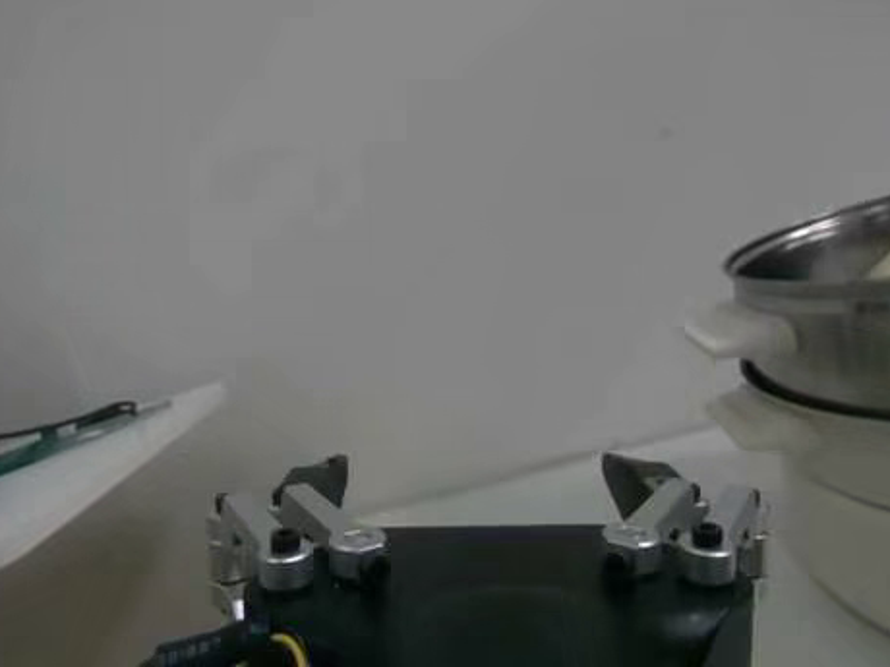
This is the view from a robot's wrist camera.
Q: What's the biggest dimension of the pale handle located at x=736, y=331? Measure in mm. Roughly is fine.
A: 66 millimetres
